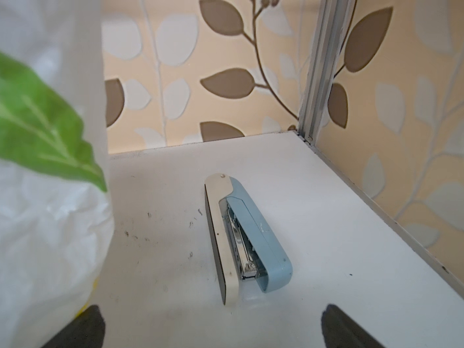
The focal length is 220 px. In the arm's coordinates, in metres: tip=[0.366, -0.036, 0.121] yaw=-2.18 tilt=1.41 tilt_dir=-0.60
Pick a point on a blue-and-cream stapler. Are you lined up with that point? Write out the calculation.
Blue-and-cream stapler: pixel (245, 239)
Spot straight below the gripper: below the image
Offset right in the image: about 0.034 m
Offset up in the image: about 0.112 m
Image right, in the arm's axes = (cos(yaw), sin(yaw)) = (cos(-2.18), sin(-2.18)) = (-0.572, -0.820)
Image up, in the arm's axes = (-sin(yaw), cos(yaw)) = (0.820, -0.572)
Move = offset right * image right + offset up * image up = 0.034 * (-0.572, -0.820) + 0.112 * (0.820, -0.572) = (0.072, -0.092) m
Target = tip + move = (0.366, -0.036) + (0.072, -0.092) = (0.438, -0.128) m
Distance to move = sqrt(0.072^2 + (-0.092)^2) = 0.117 m
Lined up (within 0.02 m)? 0.117 >= 0.02, so no
